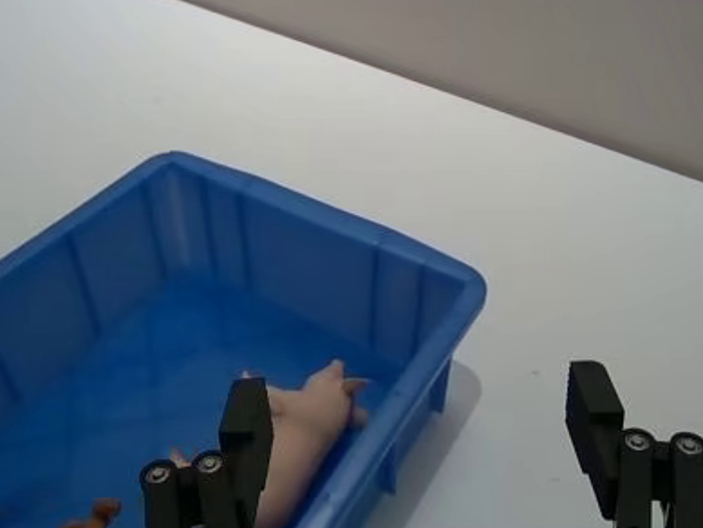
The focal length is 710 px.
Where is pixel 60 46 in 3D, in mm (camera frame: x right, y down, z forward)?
(-242, -182, 595)

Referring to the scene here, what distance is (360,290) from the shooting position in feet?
1.09

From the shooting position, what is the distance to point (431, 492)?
0.30m

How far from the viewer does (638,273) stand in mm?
407

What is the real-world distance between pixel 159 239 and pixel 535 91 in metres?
0.30

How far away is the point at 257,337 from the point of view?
1.183 feet

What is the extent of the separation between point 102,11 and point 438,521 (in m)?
0.55

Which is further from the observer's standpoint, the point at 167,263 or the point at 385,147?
the point at 385,147

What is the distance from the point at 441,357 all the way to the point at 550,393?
0.10 metres

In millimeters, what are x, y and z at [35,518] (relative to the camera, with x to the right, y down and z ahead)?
(-123, 99, 293)

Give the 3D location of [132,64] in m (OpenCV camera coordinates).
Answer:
(-0.176, -0.162, 0.576)

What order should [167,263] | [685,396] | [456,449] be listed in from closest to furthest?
[456,449] → [685,396] → [167,263]

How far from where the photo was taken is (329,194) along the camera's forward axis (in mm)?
456

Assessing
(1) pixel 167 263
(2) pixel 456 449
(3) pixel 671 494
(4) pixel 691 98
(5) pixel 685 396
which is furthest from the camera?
(4) pixel 691 98

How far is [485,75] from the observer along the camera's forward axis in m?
0.54

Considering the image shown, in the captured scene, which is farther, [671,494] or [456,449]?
[456,449]

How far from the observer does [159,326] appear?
364 millimetres

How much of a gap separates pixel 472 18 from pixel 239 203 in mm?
270

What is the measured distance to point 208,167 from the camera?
35.0cm

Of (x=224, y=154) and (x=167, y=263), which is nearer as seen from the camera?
(x=167, y=263)

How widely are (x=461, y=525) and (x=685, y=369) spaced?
14.8 cm

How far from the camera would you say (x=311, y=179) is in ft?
1.53

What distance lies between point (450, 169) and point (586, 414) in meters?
0.34
